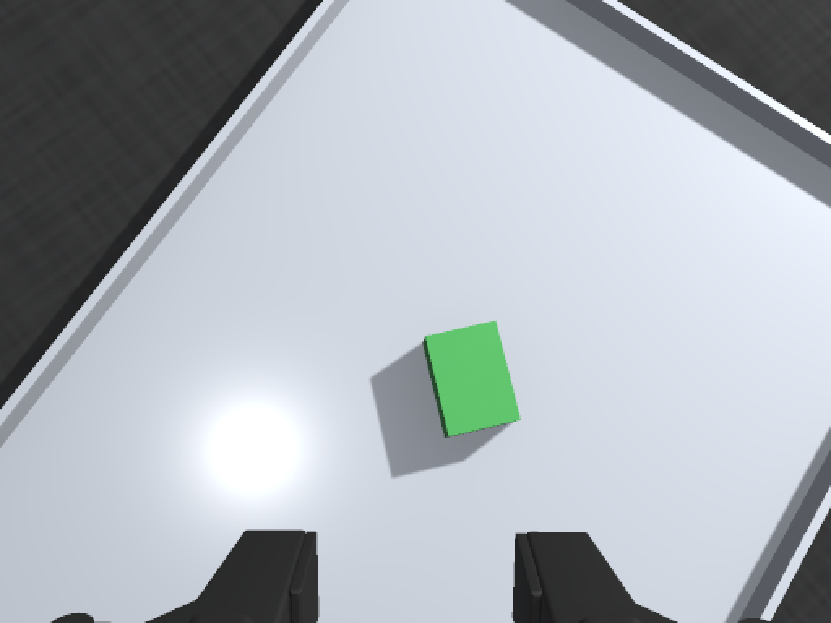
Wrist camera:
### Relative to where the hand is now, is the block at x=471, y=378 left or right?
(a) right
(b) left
a

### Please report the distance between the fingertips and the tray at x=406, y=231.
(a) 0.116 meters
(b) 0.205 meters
a

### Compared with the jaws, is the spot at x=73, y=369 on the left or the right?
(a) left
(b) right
a

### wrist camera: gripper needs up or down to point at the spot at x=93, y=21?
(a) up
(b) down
a

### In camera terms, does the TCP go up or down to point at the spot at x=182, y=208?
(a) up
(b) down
a

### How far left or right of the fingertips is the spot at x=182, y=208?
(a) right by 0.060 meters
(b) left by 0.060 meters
b

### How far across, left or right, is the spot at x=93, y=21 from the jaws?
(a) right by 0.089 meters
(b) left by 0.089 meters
b

